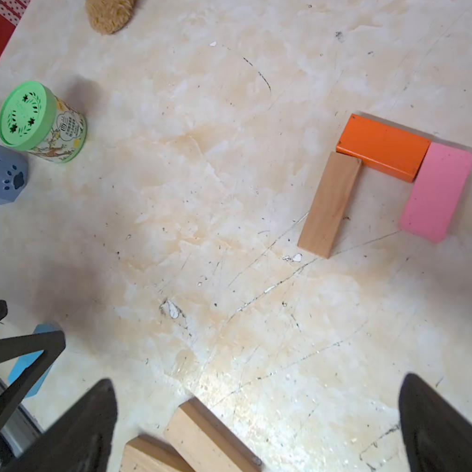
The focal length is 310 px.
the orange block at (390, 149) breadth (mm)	32
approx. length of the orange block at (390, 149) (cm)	5.9
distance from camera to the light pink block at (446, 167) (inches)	8.5
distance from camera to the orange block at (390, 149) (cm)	23.1
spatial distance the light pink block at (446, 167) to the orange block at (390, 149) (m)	0.038
